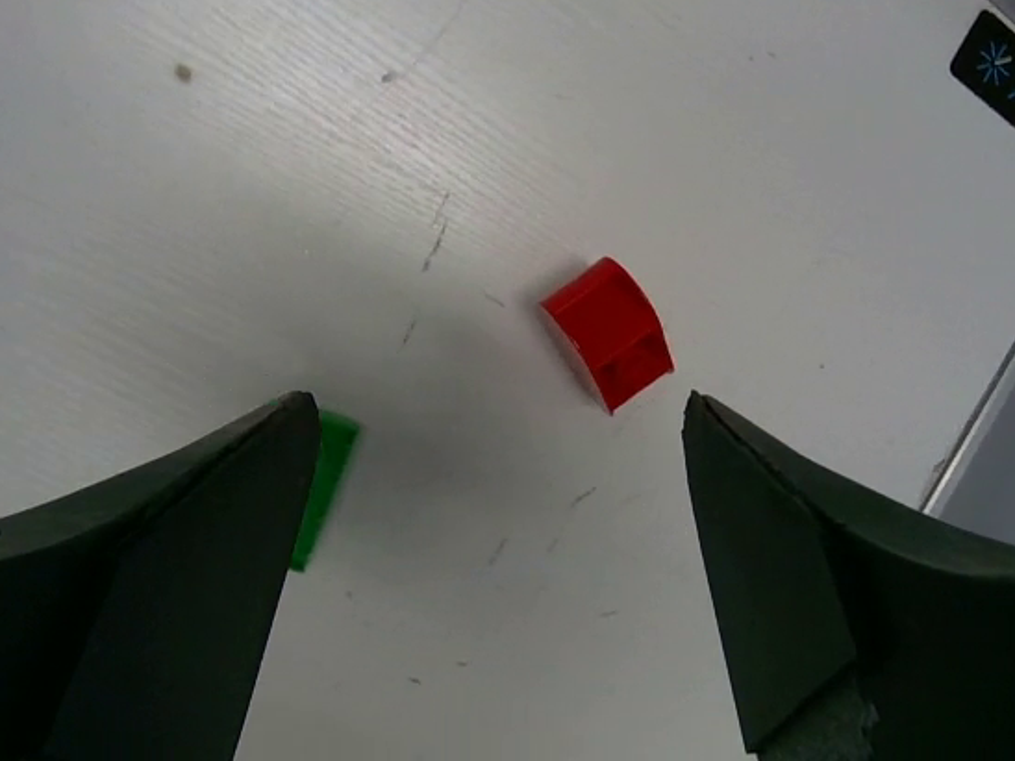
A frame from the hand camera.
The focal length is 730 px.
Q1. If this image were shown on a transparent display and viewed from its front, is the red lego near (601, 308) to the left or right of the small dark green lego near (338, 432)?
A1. right

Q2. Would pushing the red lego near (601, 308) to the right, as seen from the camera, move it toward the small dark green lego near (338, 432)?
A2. no

